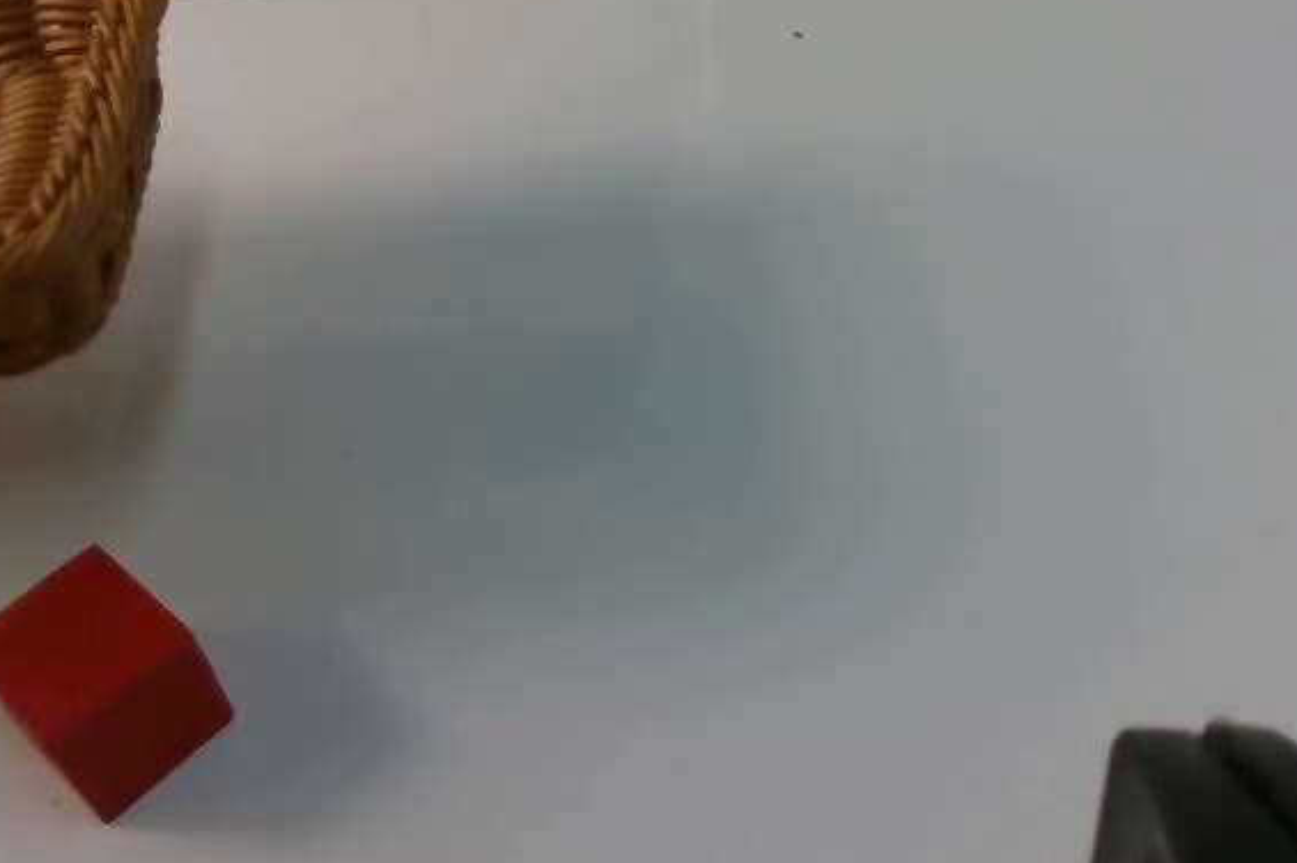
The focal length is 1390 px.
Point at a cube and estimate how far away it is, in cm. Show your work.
Position in the image: (90, 678)
Edges: (30, 591), (179, 765)
Apparent size = √((179 - 30)² + (765 - 591)²) = 229 px
Actual size ≈ 6.8 cm
Depth = focal length · actual size / apparent size = 1390 · 6.8 / 229 = 41.3 cm
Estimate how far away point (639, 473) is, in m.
0.499
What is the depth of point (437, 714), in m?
0.439
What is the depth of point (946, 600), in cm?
45.8
